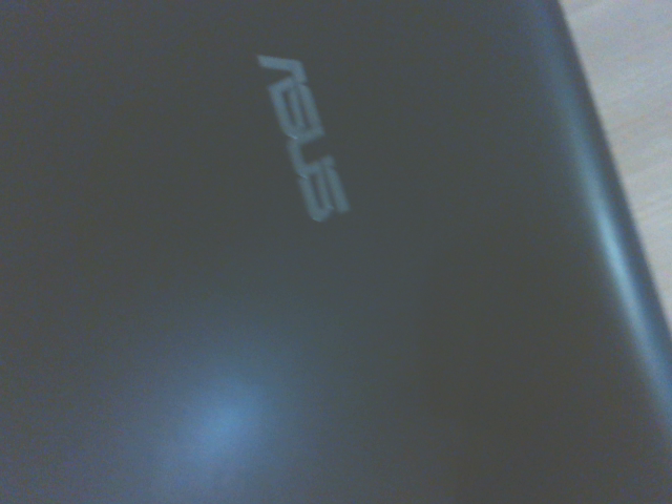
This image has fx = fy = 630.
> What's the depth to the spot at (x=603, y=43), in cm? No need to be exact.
About 21 cm.
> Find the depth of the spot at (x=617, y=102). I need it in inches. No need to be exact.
Its depth is about 8 in.
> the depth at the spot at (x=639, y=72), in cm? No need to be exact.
Roughly 21 cm.
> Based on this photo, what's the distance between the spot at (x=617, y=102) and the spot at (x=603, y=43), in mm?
I'd say 20 mm.
